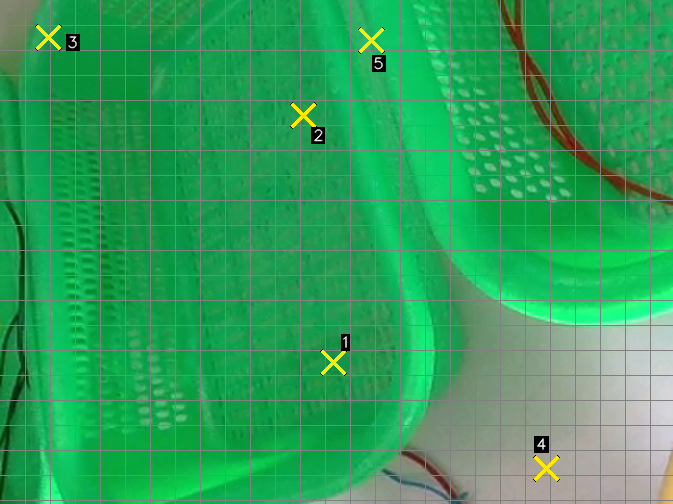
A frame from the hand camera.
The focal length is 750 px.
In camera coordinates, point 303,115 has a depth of 467 millimetres.
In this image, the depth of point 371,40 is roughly 318 millimetres.
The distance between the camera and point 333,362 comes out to 431 millimetres.
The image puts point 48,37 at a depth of 511 millimetres.
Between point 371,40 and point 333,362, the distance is 191 millimetres.
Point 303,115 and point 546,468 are 248 millimetres apart.
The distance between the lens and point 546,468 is 350 millimetres.
